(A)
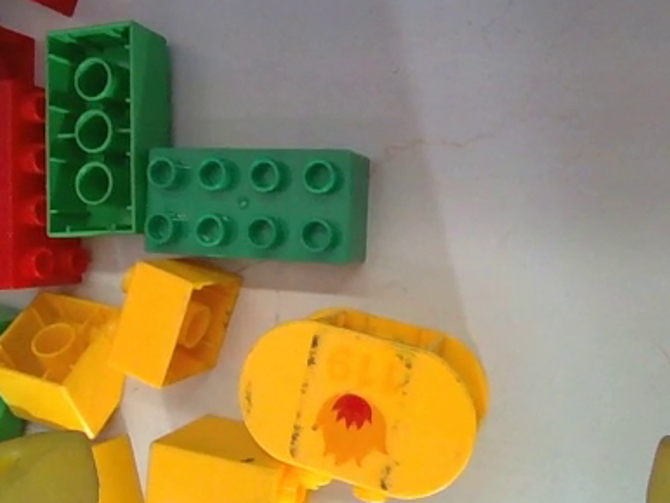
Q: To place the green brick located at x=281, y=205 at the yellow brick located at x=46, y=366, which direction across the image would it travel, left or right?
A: left
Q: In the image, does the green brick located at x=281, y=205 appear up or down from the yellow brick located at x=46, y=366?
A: up
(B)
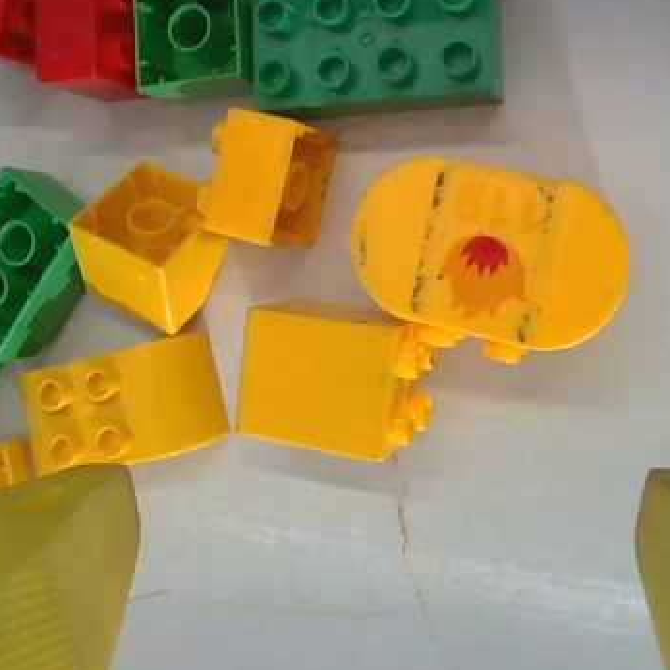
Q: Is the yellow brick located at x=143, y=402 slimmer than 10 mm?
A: No.
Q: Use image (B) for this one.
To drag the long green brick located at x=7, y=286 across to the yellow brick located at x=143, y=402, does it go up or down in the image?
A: down
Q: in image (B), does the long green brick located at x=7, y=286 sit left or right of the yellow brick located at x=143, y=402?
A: left
